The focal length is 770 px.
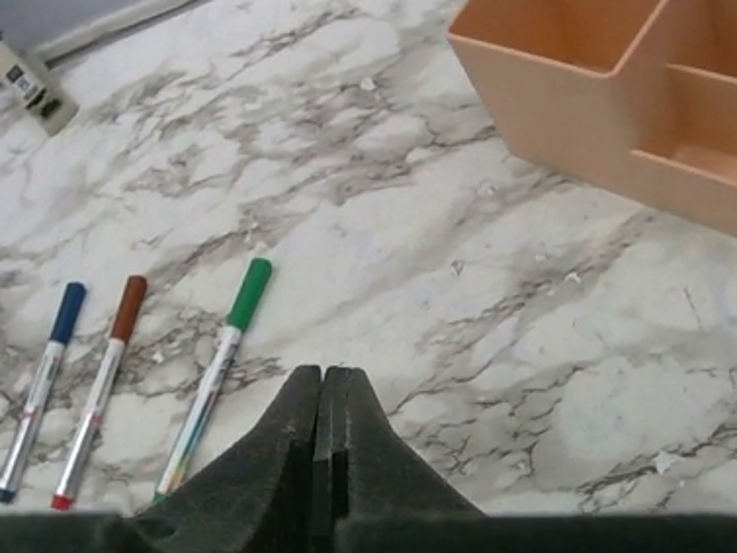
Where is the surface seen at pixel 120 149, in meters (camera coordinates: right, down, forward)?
(-0.181, -0.093, 0.560)

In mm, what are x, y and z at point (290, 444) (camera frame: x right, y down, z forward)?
(-10, 22, 100)

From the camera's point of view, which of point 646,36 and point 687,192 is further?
point 687,192

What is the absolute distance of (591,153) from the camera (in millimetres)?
337

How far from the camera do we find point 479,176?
0.40 m

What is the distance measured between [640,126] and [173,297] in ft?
0.93

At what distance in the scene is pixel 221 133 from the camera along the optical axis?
513 mm

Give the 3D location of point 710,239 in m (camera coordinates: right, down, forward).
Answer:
(0.144, -0.016, 0.326)

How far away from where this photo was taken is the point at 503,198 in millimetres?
384

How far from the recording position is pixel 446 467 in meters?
0.33

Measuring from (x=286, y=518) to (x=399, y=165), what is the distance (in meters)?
0.36

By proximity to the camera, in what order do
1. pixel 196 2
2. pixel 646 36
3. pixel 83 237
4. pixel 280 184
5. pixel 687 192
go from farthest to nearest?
pixel 196 2 > pixel 83 237 > pixel 280 184 > pixel 687 192 > pixel 646 36

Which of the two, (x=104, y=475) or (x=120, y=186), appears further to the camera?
(x=120, y=186)

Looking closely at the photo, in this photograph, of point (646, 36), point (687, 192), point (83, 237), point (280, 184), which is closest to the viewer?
point (646, 36)

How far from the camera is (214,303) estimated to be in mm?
442

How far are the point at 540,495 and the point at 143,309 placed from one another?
26.9cm

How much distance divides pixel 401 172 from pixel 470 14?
0.11m

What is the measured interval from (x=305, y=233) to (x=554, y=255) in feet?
0.47

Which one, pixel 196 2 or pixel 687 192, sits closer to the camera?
pixel 687 192

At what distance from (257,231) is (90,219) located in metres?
0.15

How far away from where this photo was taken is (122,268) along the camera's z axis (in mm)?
496

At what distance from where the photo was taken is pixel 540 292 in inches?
13.80

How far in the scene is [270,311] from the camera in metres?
0.42
